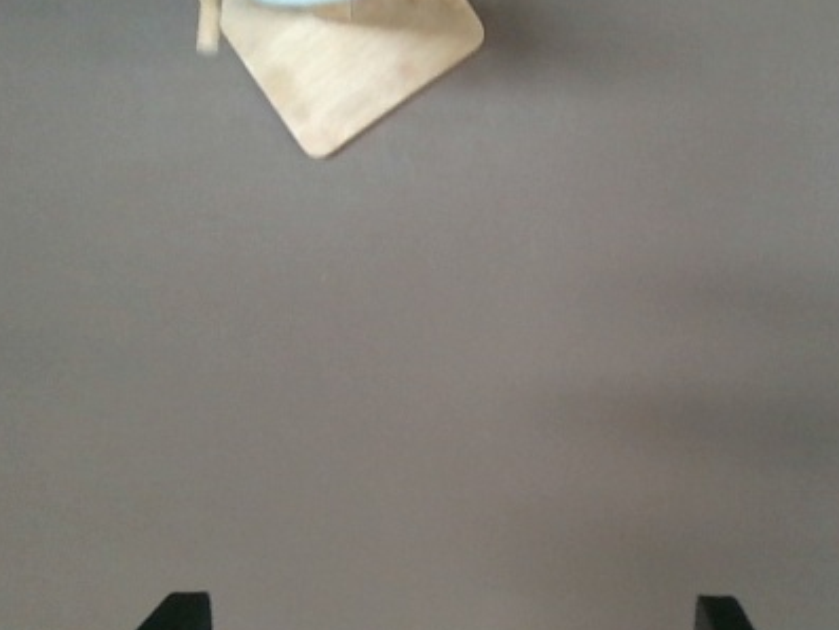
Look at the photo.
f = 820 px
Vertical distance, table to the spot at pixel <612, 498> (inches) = 0.0
